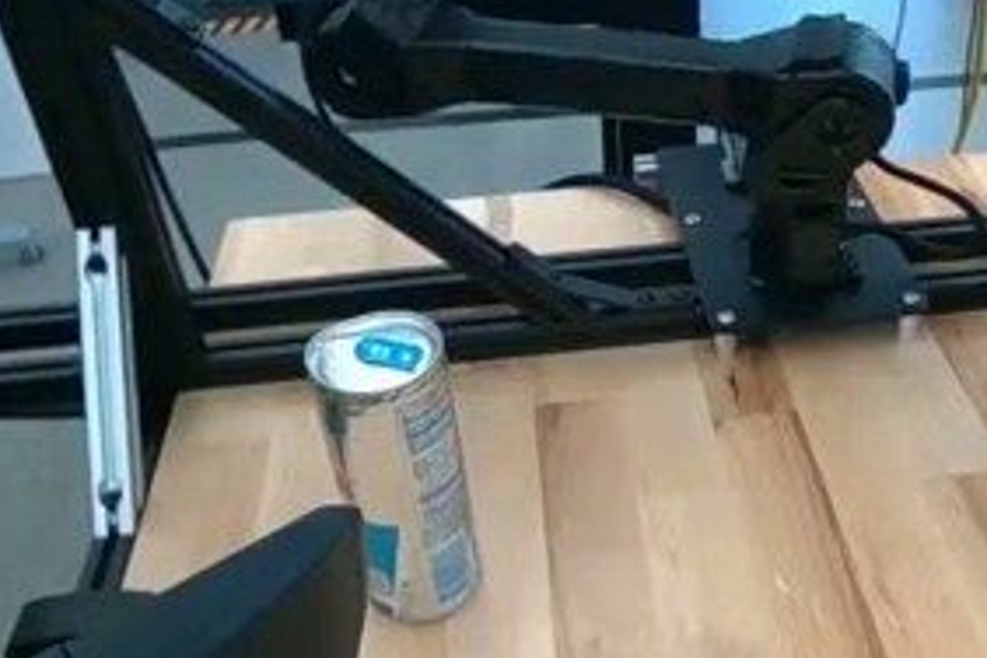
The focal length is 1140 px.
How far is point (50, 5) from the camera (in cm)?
49.0
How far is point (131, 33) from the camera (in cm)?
50.4
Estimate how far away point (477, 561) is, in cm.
51.2
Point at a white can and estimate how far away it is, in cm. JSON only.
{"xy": [379, 355], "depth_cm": 42.9}
